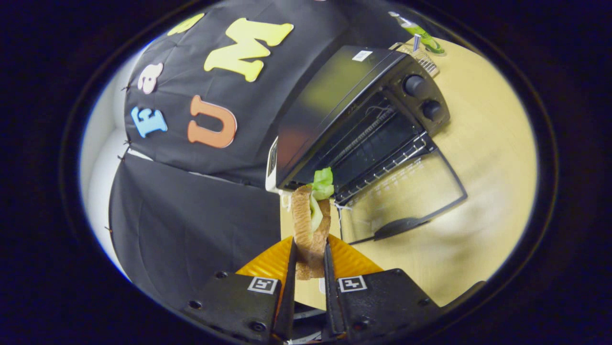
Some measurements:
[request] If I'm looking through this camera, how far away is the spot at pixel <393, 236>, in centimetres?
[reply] 25.4
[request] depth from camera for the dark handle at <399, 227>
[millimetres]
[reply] 246
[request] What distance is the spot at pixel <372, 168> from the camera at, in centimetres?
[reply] 30.7
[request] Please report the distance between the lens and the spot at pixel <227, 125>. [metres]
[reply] 0.609
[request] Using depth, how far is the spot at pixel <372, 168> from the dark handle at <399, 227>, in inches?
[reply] 6.0
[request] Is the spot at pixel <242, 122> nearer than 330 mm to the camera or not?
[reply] No.
